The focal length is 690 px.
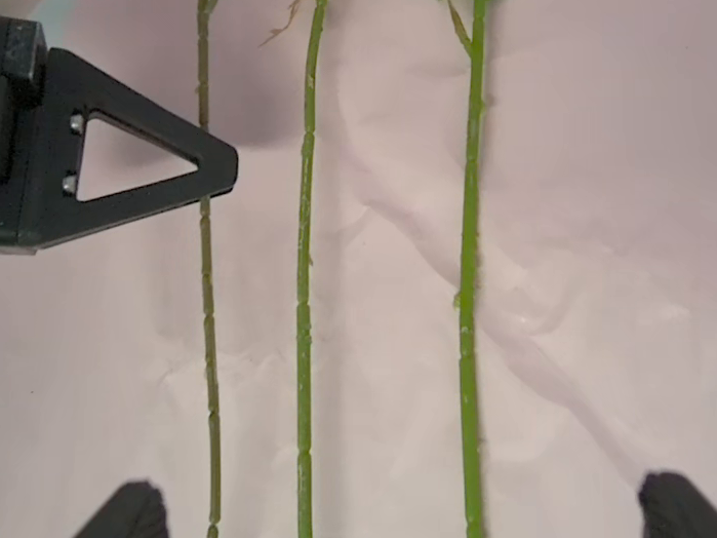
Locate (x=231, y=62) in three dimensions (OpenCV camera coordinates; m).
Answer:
(-0.065, -0.100, 0.347)

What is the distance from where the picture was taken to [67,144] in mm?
244

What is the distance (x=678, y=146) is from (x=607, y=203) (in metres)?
0.03

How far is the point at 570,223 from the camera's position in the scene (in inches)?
9.72

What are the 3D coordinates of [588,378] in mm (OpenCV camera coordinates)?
(77, 32, 239)

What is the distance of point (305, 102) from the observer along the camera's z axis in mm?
298

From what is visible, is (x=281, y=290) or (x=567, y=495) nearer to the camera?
(x=567, y=495)

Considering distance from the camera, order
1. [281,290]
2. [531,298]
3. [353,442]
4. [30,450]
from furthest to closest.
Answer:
1. [30,450]
2. [281,290]
3. [353,442]
4. [531,298]

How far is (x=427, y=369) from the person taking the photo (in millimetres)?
269

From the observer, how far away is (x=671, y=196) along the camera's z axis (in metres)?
0.23

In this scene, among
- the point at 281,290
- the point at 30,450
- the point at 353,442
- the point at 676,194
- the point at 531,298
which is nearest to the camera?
the point at 676,194

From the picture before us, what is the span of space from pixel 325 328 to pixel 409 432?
0.05 m

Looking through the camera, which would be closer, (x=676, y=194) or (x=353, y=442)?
(x=676, y=194)

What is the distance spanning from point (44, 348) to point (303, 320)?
17.6 cm

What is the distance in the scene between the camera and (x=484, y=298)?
261 mm

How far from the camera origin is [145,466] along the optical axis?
33.4cm

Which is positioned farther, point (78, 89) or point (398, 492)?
point (398, 492)

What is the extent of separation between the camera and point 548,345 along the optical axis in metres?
0.25

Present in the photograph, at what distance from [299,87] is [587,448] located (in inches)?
7.42

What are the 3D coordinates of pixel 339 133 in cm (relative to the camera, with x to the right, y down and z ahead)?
(-0.8, -5.7, 30.5)

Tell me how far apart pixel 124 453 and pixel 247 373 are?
75mm

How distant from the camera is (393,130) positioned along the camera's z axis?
290 mm

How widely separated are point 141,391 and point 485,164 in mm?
189
